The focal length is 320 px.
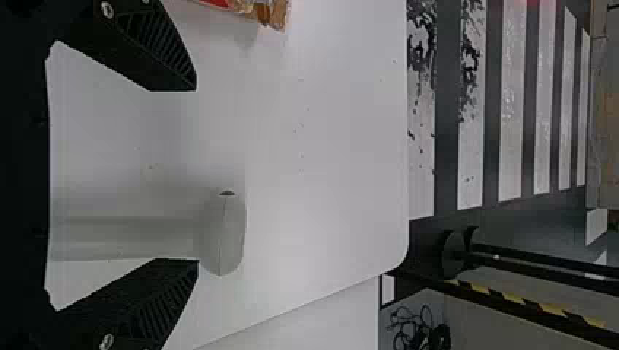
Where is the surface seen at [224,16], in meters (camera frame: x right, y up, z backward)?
(-0.088, 0.153, -0.308)

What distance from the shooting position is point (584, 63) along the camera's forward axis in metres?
4.555

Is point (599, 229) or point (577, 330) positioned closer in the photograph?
point (577, 330)

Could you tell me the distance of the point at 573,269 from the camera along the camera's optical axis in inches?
76.07

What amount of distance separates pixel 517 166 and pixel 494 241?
799 millimetres

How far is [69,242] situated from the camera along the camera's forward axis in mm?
215

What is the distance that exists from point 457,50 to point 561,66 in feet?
8.716

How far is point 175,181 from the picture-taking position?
0.283 meters

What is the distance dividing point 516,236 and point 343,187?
10.598 feet

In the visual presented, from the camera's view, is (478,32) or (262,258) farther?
(478,32)

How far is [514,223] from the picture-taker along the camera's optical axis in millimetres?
2937

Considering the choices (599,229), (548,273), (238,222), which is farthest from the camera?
(599,229)

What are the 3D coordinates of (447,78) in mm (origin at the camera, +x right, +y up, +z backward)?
(872, 629, -2071)

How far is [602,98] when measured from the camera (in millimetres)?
5110

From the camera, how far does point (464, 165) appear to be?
2.262 m

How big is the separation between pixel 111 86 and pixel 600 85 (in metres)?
6.907

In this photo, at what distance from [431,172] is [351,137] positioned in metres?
1.693

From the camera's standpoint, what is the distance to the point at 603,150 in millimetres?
5057

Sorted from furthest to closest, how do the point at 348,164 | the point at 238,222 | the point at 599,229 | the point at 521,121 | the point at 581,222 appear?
the point at 599,229 → the point at 581,222 → the point at 521,121 → the point at 348,164 → the point at 238,222

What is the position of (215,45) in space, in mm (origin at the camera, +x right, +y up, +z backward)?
(-95, 123, -303)

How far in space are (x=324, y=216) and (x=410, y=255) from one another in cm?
162.8

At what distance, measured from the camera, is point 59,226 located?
0.721 feet
